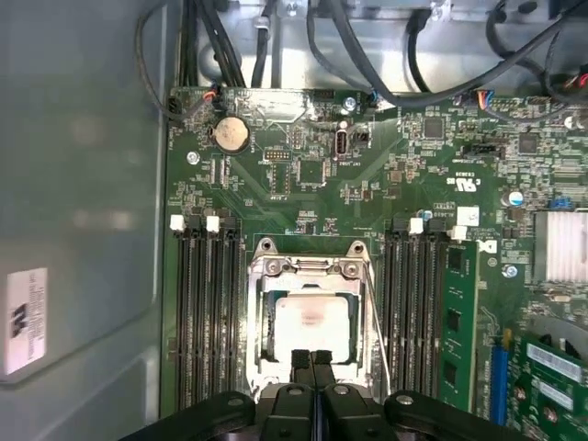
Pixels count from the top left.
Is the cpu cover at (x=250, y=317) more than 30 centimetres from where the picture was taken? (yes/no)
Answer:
no
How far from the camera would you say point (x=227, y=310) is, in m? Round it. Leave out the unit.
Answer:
0.22
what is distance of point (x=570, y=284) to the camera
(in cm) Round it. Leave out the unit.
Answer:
22
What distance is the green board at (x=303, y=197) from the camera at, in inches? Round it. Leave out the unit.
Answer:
9
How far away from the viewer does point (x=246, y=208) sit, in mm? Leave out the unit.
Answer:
223
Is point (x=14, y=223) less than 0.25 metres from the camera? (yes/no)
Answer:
yes
